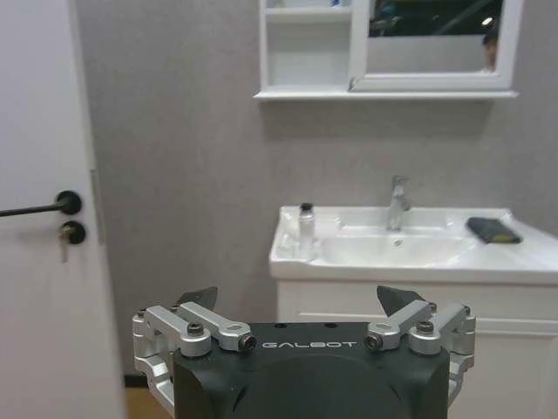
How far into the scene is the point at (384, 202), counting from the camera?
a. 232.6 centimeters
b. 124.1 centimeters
b. 124.1 centimeters
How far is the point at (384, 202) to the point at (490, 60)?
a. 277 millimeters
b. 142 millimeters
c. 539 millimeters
c. 539 millimeters
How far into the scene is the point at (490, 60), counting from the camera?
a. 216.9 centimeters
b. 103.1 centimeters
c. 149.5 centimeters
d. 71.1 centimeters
b. 103.1 centimeters
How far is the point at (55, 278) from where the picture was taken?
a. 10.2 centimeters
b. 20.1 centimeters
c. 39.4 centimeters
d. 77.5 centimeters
d. 77.5 centimeters
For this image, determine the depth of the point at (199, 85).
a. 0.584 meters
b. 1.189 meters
b. 1.189 meters
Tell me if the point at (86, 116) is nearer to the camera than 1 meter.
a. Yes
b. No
a. Yes
